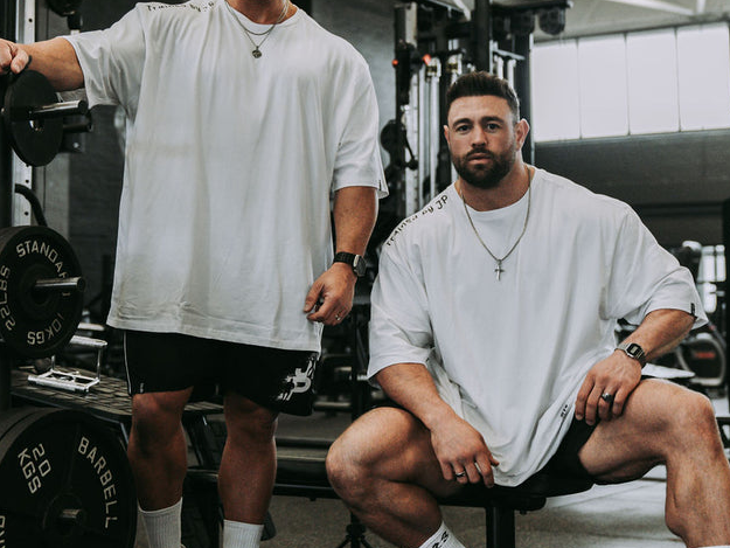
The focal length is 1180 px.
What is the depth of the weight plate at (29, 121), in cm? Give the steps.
Edges: (24, 70), (40, 166)
Actual size ≈ 16.0 cm
Size in the image = sqrt((40 - 24)^2 + (166 - 70)^2) = 97 px
Depth = focal length * actual size / size in the image = 1180 * 16.0 / 97 = 194.6 cm
